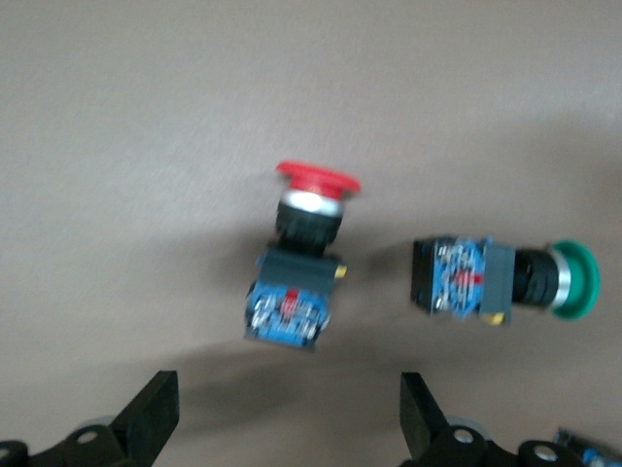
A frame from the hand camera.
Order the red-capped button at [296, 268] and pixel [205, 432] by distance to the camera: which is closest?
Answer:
Looking at the red-capped button at [296, 268] and pixel [205, 432], the camera sits closer to the red-capped button at [296, 268].
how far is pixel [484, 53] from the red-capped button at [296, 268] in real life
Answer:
From the red-capped button at [296, 268] to pixel [484, 53] it is 144 mm.
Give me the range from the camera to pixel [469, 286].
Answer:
Pixel [469, 286] is at a depth of 171 mm.
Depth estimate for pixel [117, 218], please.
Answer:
Pixel [117, 218] has a depth from the camera of 178 mm.
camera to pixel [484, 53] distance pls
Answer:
The distance between the lens and pixel [484, 53] is 189 mm.
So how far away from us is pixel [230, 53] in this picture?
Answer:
From the lens, pixel [230, 53] is about 177 mm away.
